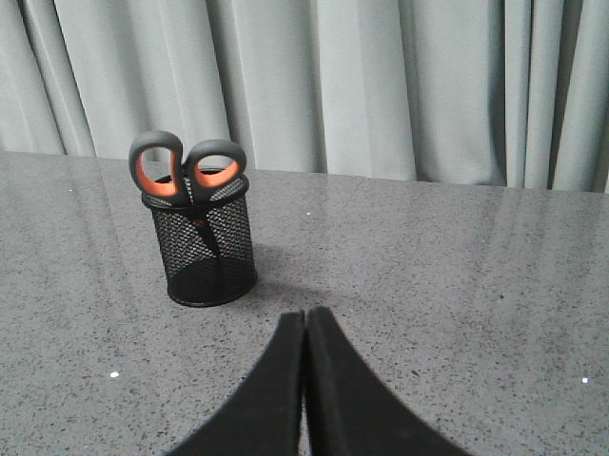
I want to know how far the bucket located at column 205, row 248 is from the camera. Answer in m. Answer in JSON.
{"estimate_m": 0.374}
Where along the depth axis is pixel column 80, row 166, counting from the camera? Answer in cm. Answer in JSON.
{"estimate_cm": 78.5}
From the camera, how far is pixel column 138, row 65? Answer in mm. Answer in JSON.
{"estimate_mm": 768}
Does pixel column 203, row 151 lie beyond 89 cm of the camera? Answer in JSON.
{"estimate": false}
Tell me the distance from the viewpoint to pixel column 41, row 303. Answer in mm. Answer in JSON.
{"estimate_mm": 421}
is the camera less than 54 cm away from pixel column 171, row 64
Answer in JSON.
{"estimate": false}
